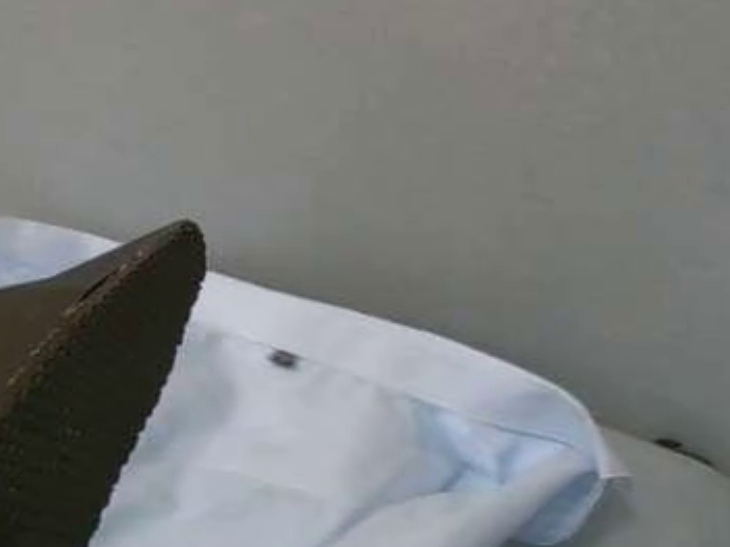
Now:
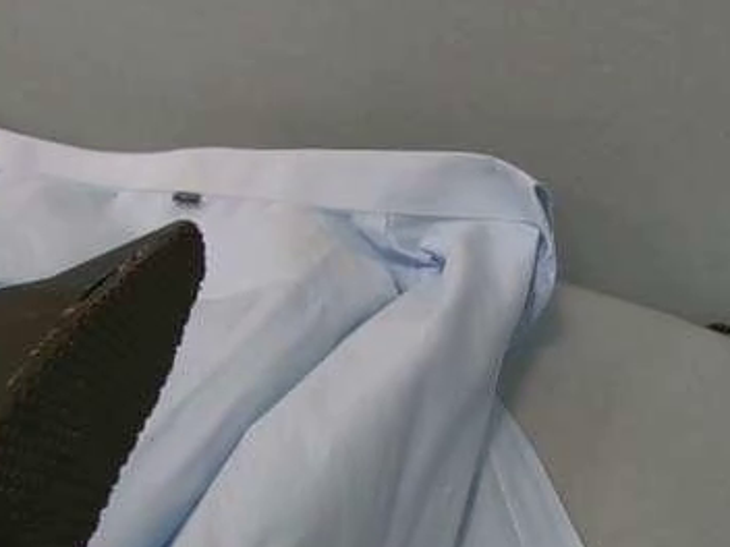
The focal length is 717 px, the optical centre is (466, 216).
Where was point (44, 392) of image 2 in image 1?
on the gripper
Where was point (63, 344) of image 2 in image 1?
on the gripper
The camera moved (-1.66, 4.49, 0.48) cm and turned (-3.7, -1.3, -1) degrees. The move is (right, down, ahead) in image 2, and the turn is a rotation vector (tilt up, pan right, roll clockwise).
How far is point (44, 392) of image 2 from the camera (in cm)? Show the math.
Match in image 1: it moves with the camera, so can't triangulate
Depth ≈ 7.0 cm
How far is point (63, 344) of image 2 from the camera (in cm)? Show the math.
Match in image 1: it moves with the camera, so can't triangulate
Depth ≈ 7.3 cm
